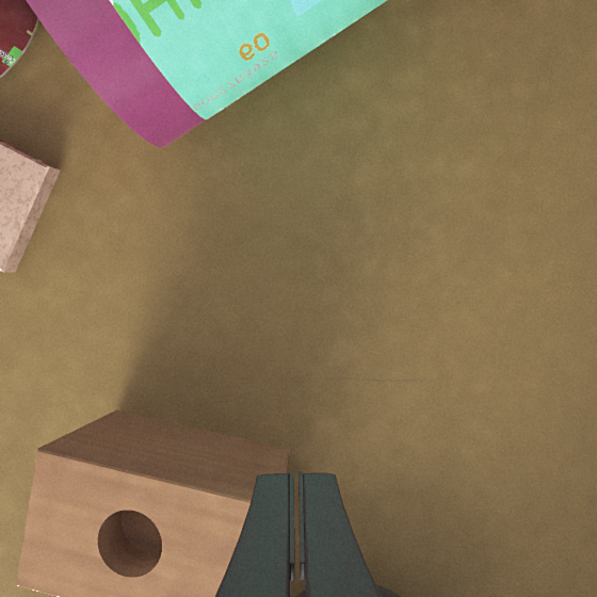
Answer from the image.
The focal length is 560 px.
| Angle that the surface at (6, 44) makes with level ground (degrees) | 90 |
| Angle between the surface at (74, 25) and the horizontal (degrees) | 29 |
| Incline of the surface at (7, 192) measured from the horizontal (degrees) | 0 |
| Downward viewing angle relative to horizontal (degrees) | 82 |
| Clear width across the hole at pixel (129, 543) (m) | 0.02 |
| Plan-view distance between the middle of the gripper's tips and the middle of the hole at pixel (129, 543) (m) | 0.06 |
